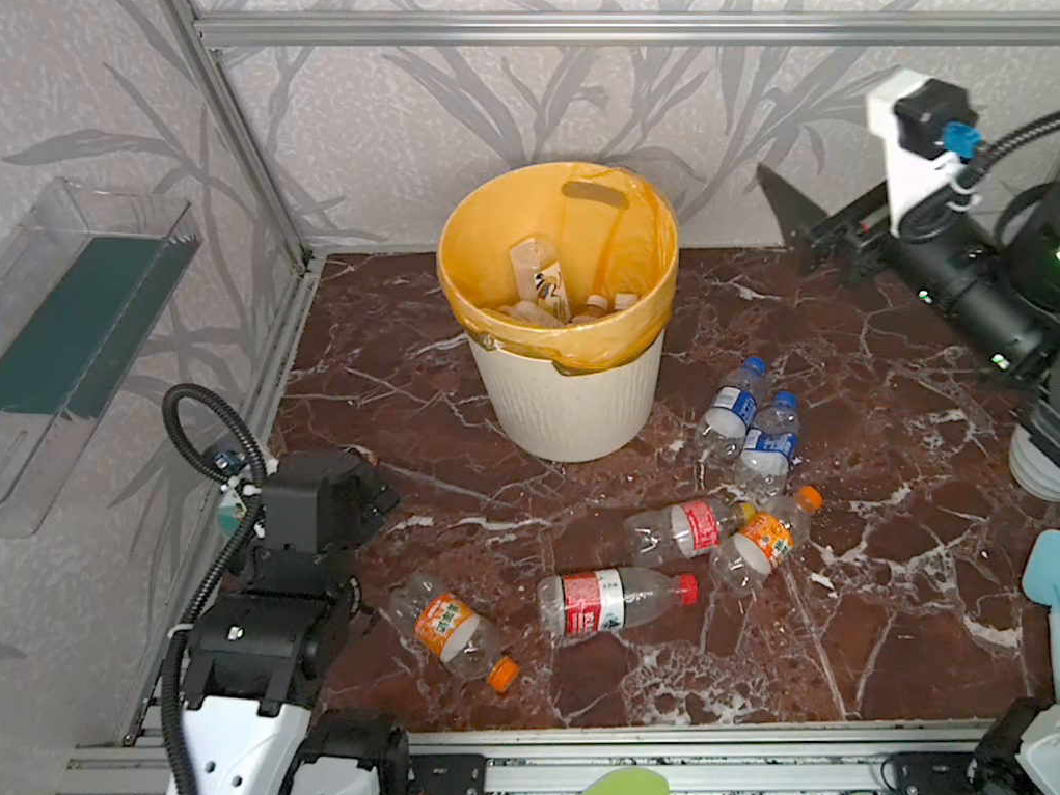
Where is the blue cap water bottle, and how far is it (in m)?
(733, 411), 0.974 m
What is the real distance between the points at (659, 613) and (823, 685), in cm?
18.9
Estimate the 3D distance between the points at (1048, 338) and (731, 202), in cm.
81.7
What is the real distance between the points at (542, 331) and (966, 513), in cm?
58.3
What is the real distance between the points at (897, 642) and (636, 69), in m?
0.774
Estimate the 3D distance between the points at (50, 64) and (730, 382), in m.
0.824
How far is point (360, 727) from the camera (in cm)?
67.2
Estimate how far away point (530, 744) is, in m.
0.803
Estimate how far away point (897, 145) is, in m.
0.425
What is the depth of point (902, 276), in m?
0.481
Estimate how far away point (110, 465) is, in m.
0.842
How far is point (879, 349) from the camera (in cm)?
111.4
